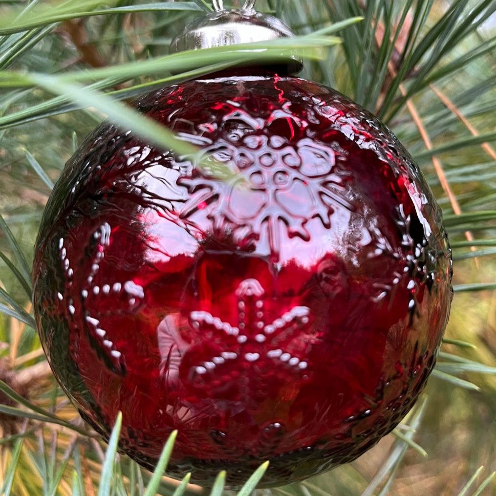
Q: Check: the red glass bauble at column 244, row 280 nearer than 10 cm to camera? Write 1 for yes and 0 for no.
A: 0
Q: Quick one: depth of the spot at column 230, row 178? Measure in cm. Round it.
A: 17 cm
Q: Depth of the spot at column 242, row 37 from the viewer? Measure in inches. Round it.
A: 8 in
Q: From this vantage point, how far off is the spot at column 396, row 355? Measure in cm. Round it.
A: 18 cm
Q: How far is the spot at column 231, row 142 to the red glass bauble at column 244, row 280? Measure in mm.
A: 27 mm
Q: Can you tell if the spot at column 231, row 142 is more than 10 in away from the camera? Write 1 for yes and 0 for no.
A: 0
